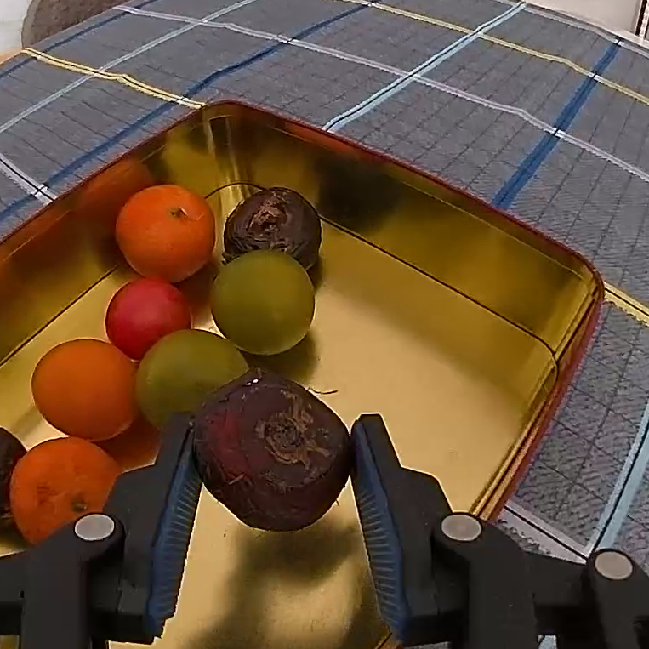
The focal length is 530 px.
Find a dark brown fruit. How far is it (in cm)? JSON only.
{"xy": [272, 451], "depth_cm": 10.1}
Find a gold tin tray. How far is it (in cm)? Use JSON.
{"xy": [451, 364], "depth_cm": 18.1}
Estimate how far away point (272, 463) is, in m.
0.10
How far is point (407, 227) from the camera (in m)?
0.19
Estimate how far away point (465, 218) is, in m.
0.17
